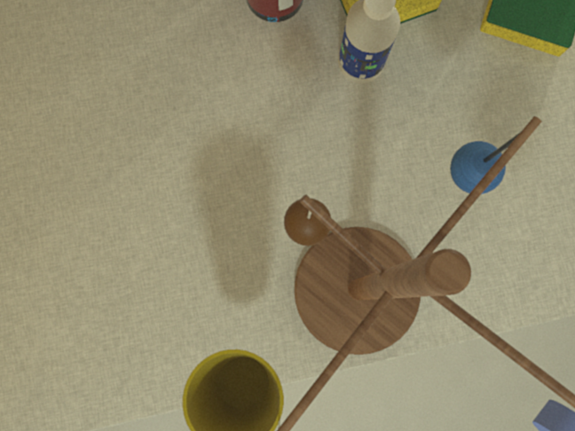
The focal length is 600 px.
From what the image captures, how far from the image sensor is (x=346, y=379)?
150.8 cm

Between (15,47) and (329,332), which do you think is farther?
(15,47)

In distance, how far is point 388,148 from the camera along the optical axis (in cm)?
71.1

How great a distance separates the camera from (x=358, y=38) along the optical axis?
618 mm

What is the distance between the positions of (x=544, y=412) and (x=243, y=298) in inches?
14.51

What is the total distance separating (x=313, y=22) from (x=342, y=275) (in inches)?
12.31

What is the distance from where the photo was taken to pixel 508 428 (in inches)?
58.67

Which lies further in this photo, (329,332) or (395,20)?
(329,332)

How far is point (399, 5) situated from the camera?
71.2 cm

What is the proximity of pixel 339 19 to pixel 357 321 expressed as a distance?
14.44 inches

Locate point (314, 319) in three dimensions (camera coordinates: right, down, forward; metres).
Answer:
(0.030, 0.117, 0.667)

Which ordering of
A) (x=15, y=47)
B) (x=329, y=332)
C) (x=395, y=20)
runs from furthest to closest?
(x=15, y=47) > (x=329, y=332) > (x=395, y=20)

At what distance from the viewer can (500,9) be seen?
2.311 ft

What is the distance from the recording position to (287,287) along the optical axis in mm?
687

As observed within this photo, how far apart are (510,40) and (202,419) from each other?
56.8 centimetres

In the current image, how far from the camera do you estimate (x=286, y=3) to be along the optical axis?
0.69 meters

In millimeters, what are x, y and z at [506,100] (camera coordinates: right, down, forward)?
(266, -140, 720)
